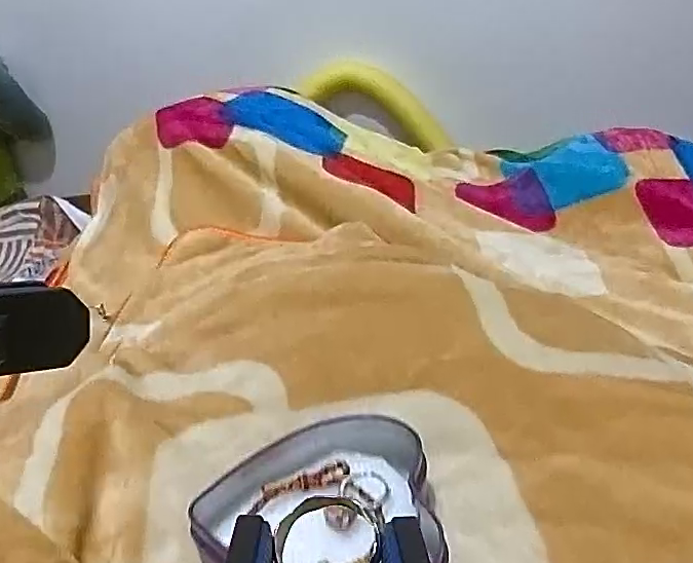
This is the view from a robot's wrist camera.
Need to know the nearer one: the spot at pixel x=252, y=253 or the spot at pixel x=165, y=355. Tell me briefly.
Pretty sure it's the spot at pixel x=165, y=355.
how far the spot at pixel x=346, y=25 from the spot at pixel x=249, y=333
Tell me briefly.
The distance is about 121.7 centimetres.
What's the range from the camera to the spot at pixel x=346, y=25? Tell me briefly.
Maybe 140.1 centimetres.
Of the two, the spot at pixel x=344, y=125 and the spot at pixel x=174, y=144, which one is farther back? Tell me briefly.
The more distant is the spot at pixel x=344, y=125.
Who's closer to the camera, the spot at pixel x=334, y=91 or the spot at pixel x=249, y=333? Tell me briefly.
The spot at pixel x=249, y=333, it seems.
